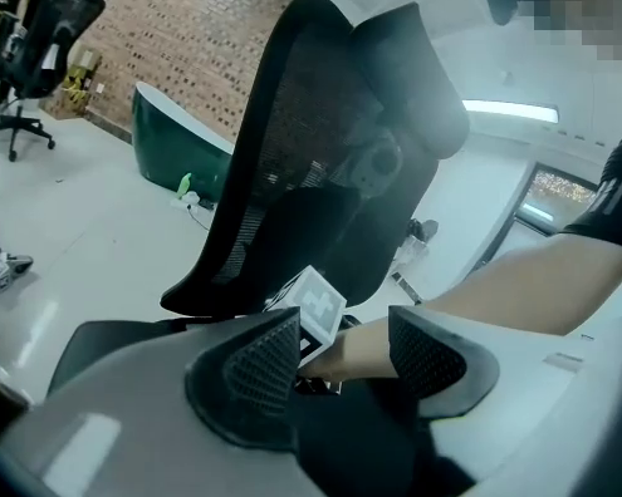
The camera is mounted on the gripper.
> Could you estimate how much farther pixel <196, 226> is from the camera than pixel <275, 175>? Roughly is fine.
1.07 metres.
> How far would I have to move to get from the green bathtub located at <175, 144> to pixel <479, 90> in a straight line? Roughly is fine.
It comes to 3.47 metres.
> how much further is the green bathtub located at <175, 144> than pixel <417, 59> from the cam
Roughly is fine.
I'd say 1.01 metres.
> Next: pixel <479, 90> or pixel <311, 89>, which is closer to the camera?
pixel <311, 89>
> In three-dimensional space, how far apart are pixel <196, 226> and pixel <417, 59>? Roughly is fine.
Roughly 1.53 metres.
